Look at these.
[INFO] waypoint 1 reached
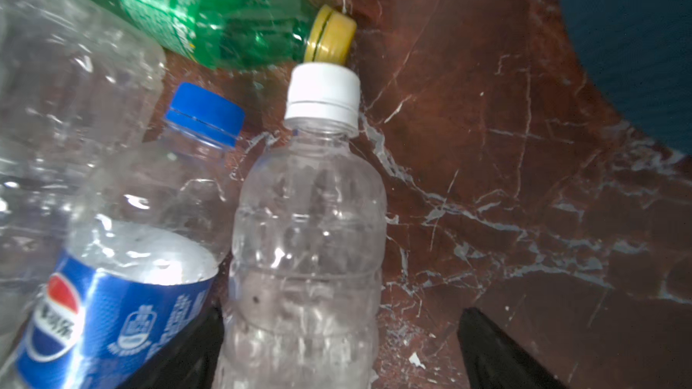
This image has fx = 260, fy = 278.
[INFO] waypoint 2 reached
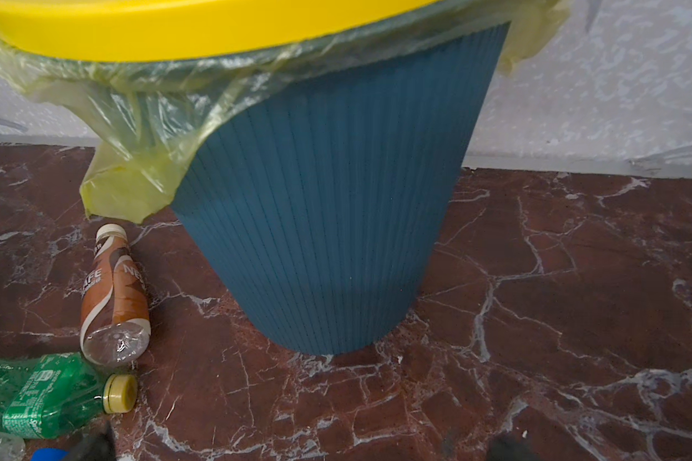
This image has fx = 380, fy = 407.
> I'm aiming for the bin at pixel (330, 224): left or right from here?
Right.
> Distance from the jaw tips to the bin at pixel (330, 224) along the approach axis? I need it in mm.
109 mm.
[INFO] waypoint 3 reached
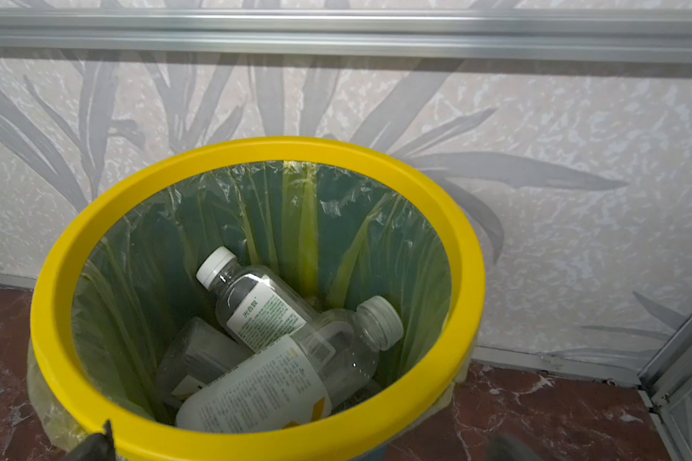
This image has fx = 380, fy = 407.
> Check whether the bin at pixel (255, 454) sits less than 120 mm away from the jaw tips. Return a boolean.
True
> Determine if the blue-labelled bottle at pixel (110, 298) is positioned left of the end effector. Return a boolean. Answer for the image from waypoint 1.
True
